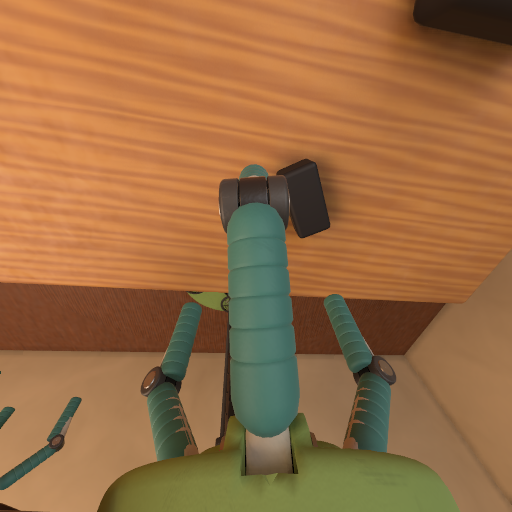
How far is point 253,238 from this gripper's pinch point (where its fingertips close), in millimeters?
91

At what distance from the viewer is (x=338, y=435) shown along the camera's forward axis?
1385mm

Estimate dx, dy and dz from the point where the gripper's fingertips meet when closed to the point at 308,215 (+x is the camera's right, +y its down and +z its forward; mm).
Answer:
(86, -78, 217)

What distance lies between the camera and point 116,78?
0.921 ft

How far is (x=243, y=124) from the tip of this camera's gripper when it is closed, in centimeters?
28.2

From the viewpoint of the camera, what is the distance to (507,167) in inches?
14.89

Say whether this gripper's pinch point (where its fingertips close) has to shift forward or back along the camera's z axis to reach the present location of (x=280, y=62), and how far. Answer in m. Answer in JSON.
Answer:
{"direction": "forward", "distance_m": 0.150}

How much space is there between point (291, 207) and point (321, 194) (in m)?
0.051

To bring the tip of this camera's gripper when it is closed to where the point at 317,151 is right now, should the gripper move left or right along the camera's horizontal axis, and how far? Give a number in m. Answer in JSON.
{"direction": "right", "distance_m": 0.099}

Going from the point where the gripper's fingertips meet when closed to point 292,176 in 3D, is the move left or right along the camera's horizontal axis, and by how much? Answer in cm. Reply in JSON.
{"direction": "right", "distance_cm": 5.3}

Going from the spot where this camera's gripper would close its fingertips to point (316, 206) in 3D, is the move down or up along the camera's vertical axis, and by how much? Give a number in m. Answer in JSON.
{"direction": "up", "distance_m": 0.092}

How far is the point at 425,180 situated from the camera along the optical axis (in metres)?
0.381

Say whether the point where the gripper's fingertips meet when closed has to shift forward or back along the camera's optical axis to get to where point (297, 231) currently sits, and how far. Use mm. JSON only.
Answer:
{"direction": "forward", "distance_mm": 235}

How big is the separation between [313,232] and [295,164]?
11.7 cm

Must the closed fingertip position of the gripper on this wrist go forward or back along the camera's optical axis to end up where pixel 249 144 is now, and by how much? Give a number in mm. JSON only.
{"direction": "forward", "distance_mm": 200}

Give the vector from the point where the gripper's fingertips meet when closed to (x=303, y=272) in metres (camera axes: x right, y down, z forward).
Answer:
(0.106, 0.028, 0.343)

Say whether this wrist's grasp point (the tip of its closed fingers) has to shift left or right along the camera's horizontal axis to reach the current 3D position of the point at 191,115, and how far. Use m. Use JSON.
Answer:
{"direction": "left", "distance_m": 0.098}

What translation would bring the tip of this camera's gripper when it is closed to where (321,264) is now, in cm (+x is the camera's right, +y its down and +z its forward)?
(14.4, 0.9, 33.4)

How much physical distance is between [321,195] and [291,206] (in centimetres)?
5.0

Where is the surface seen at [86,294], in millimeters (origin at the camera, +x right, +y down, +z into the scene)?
(-1114, 253, 1365)
